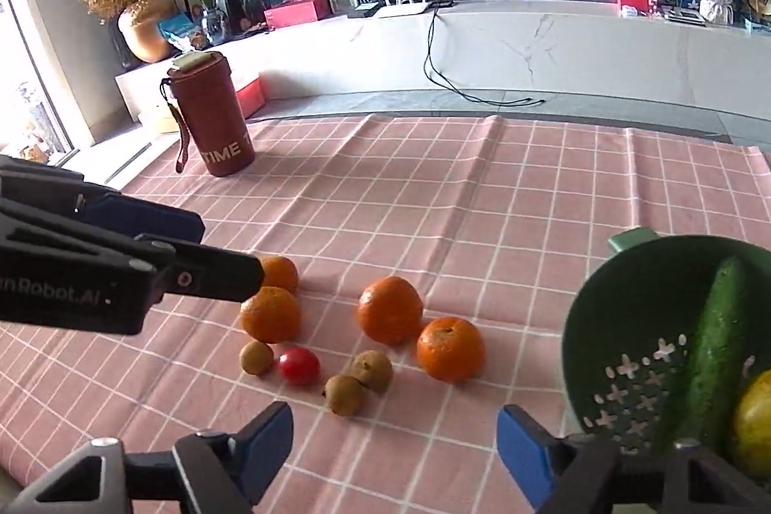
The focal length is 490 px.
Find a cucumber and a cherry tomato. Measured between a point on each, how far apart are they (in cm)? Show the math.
Cucumber: at (714, 353), depth ≈ 22.6 cm
Cherry tomato: at (298, 364), depth ≈ 32.7 cm
Difference across the image ≈ 24.3 cm
Depth difference = 32.7 - 22.6 = 10.1 cm
Distance = sqrt(difference across the image^2 + depth difference^2) = sqrt(24.3^2 + 10.1^2) = 26.3 cm
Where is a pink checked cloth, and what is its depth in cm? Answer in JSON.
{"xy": [533, 198], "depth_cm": 44.8}
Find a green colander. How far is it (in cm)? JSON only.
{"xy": [591, 315], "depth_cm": 25.4}
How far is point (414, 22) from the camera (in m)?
1.56
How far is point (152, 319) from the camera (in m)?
0.42
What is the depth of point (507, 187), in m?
0.47
